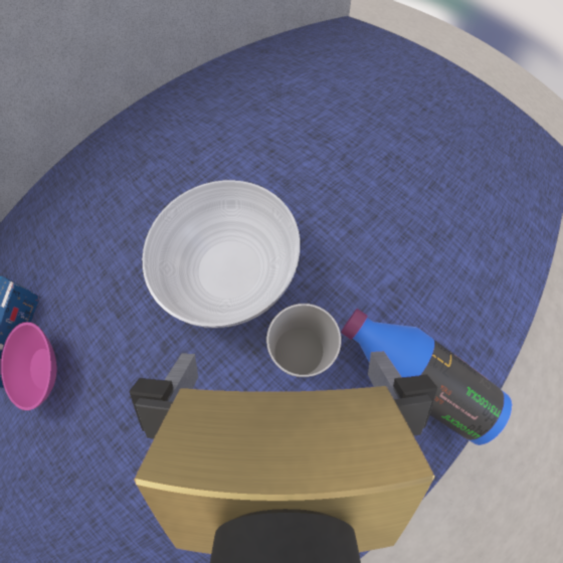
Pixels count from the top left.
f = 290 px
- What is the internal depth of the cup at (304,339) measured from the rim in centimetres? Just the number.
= 9.0
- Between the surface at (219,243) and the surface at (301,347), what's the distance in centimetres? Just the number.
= 16.2
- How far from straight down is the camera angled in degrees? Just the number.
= 20
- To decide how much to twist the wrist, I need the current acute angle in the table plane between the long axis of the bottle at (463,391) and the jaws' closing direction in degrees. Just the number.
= 37
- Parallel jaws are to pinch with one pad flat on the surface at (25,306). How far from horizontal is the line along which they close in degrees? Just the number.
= 0
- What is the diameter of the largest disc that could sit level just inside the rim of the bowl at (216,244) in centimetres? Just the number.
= 16.1
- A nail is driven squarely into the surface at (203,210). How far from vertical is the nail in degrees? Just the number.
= 58
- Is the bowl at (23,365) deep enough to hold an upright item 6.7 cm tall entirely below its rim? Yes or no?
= No
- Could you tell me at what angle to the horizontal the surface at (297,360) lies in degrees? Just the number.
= 0
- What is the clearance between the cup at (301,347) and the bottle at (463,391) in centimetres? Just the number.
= 1.5
